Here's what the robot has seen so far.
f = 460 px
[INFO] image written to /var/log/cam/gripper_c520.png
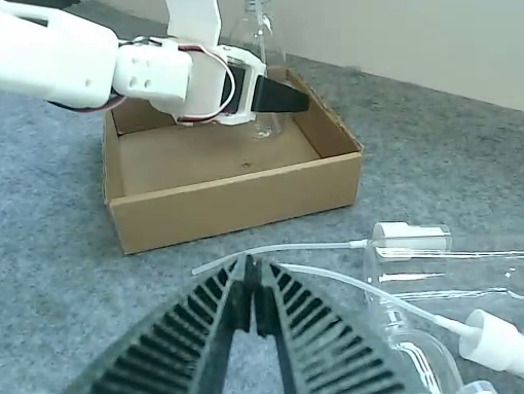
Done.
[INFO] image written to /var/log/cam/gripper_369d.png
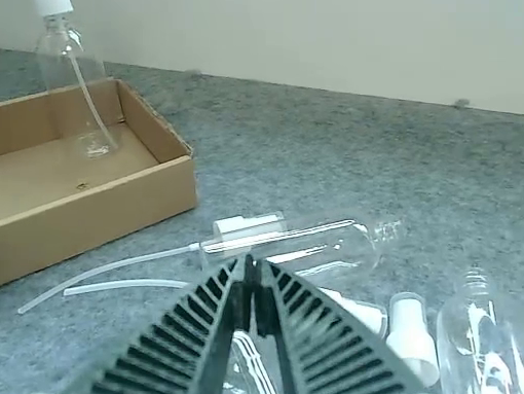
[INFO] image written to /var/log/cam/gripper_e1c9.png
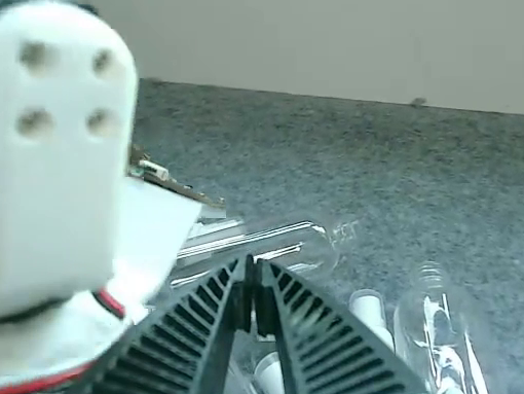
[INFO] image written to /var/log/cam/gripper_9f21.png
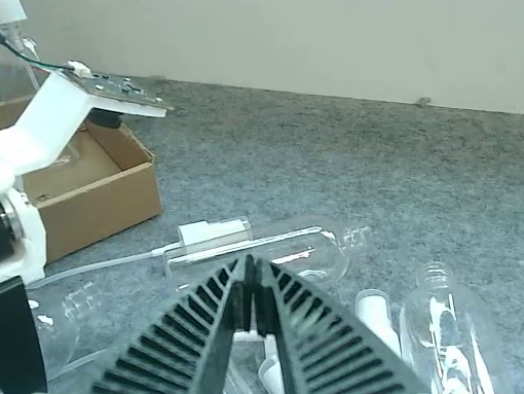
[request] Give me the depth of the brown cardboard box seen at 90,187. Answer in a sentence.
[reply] The brown cardboard box seen at 90,187 appears at a camera distance of 27.4 centimetres.
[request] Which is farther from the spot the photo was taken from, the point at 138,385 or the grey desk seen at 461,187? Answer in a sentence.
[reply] For the point at 138,385 versus the grey desk seen at 461,187, the deeper object is the grey desk seen at 461,187.
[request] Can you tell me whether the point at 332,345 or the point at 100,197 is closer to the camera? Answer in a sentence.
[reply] Of the two, the point at 332,345 and the point at 100,197, the one nearest the camera is the point at 332,345.
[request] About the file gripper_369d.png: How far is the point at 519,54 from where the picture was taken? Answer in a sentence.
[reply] The distance from the camera to the point at 519,54 is 37.3 centimetres.
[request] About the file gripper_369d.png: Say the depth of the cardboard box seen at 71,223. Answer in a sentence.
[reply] The cardboard box seen at 71,223 sits 27.0 centimetres from the camera.
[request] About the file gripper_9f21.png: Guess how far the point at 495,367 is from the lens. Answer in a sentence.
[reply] The image puts the point at 495,367 at a depth of 21.8 centimetres.
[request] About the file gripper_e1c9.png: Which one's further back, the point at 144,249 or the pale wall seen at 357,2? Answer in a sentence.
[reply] Of the point at 144,249 and the pale wall seen at 357,2, the camera is farther from the pale wall seen at 357,2.
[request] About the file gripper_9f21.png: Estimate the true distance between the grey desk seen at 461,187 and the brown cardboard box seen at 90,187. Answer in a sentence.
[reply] As the crow flies, the grey desk seen at 461,187 to the brown cardboard box seen at 90,187 is 24.7 centimetres.
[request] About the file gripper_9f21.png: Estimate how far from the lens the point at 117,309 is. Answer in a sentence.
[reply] Looking through the camera, the point at 117,309 is about 25.7 centimetres away.
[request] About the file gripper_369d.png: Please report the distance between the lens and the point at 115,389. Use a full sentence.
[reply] The camera's distance to the point at 115,389 comes out to 8.2 centimetres.
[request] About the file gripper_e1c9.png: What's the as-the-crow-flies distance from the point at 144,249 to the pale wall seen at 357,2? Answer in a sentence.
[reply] The distance of the point at 144,249 from the pale wall seen at 357,2 is about 32.9 centimetres.
